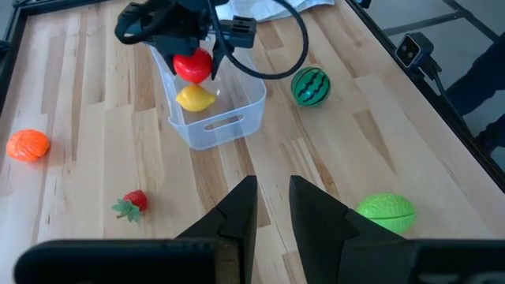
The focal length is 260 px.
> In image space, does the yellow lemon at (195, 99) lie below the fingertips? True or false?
false
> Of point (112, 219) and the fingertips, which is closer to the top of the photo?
the fingertips
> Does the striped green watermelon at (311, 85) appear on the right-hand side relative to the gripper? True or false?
true
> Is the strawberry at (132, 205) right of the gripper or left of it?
left
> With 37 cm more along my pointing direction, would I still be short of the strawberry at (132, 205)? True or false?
false
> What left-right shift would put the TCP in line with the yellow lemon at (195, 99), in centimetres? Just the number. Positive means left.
+10.5
